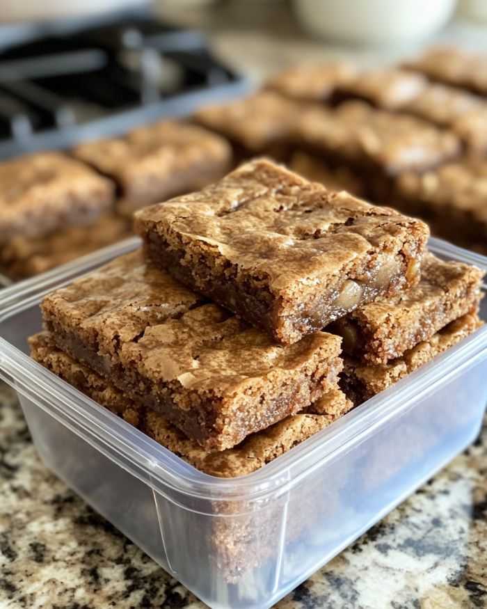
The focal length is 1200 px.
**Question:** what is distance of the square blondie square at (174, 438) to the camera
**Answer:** About 14.5 inches

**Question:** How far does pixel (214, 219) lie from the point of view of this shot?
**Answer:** About 15.6 inches

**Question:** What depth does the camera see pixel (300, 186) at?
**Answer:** About 16.6 inches

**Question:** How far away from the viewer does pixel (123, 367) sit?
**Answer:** About 14.7 inches

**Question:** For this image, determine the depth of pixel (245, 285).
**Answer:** About 14.6 inches

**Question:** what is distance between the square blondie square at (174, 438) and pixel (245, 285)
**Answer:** About 2.0 inches

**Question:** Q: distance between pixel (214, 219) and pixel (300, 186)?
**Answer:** About 1.6 inches

